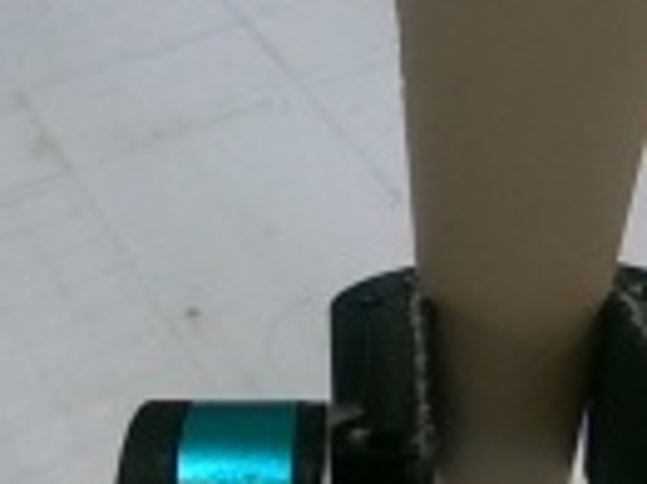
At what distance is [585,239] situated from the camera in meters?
0.09

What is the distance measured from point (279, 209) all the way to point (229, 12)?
0.15m

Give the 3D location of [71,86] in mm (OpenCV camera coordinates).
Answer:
(-124, -76, 550)

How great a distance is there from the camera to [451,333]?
0.10 metres

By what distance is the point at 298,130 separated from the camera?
534mm

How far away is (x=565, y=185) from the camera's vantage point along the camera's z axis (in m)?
0.08

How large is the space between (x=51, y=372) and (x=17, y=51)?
0.21 meters

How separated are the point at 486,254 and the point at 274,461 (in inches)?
0.94

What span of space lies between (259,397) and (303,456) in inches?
13.68

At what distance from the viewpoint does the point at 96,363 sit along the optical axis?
43.3 centimetres

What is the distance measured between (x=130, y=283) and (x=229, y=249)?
0.149 ft

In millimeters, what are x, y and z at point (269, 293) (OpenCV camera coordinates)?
(-22, 23, 460)

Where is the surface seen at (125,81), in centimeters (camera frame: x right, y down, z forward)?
(-9.8, -8.0, 55.4)

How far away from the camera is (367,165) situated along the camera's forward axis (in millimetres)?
517

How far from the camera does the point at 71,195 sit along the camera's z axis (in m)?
0.50

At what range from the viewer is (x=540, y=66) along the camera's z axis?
0.242ft

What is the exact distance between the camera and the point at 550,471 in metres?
0.12

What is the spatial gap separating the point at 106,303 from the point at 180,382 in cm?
5.3
